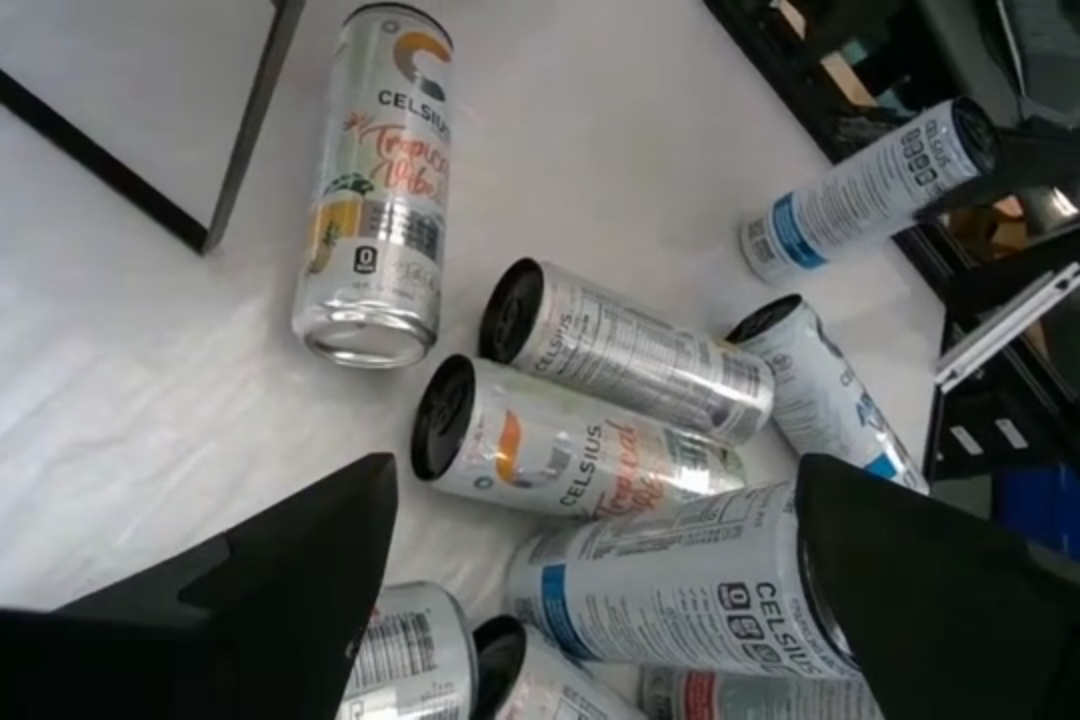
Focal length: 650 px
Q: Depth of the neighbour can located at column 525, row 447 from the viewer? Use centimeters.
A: The depth is 26.1 centimeters.
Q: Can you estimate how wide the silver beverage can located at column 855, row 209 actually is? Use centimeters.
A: About 5.4 centimeters across.
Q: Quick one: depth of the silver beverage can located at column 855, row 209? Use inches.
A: Around 15.9 inches.
